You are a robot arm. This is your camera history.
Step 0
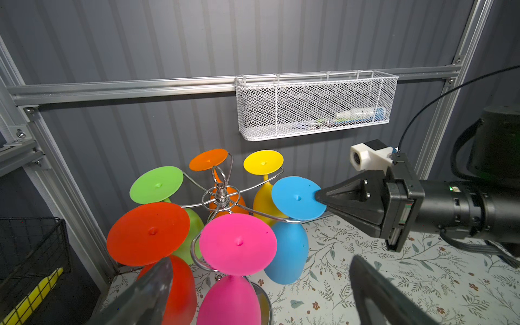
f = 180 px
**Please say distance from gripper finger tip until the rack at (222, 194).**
18.7 centimeters

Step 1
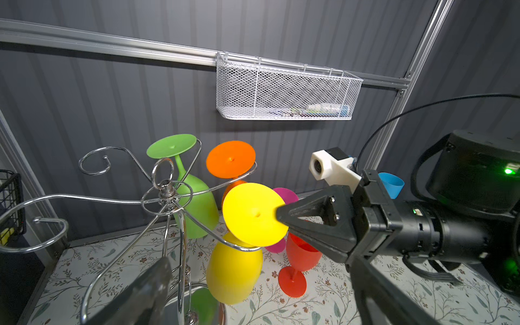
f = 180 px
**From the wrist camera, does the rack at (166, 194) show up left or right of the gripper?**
left

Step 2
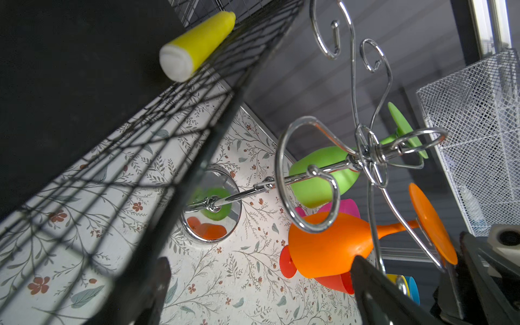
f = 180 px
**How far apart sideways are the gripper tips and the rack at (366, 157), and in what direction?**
right 9.5 centimeters

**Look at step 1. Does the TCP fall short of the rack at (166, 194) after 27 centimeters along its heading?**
no

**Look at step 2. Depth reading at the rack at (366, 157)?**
16.1 centimeters

